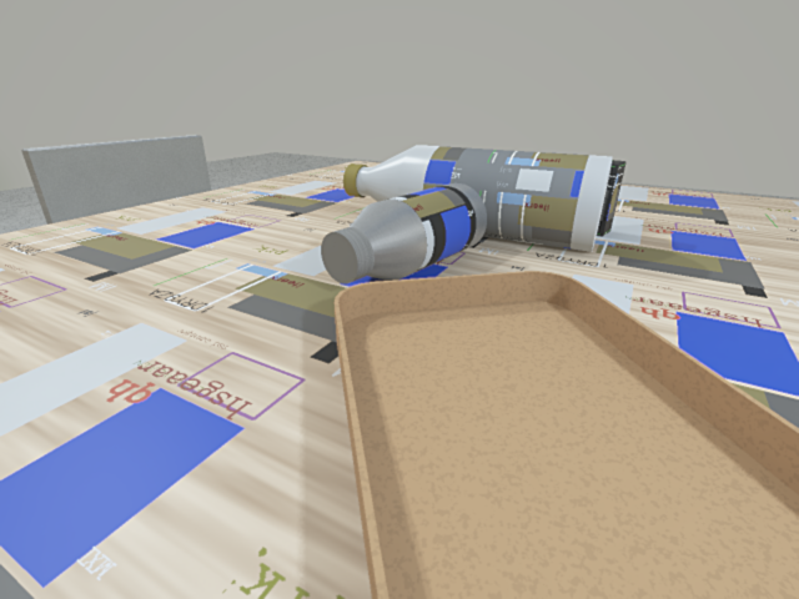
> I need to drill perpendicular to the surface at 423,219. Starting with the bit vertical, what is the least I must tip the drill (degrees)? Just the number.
51
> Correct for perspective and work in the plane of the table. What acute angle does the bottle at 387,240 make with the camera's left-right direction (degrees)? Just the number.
50
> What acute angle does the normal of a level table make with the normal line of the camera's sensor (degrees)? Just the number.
65
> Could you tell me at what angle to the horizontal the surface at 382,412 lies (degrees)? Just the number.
0
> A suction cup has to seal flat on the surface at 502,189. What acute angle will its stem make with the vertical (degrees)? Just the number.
71
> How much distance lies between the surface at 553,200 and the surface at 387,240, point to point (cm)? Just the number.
13
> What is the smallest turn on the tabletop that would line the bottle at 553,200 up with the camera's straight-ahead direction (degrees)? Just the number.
64
